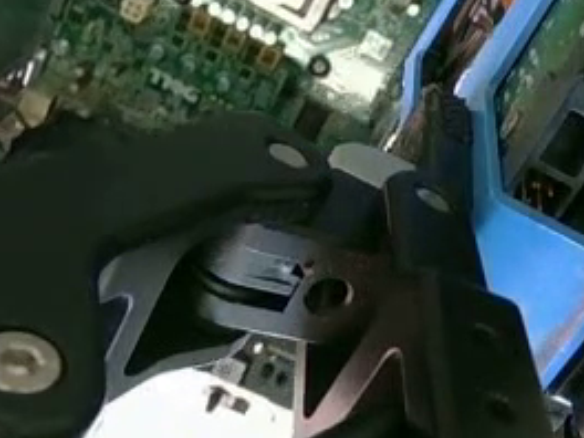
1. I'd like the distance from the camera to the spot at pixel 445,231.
Looks like 10.9 cm.
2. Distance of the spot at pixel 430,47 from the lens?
22.4 cm, roughly.
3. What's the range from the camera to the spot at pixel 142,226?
9.1 cm or so.
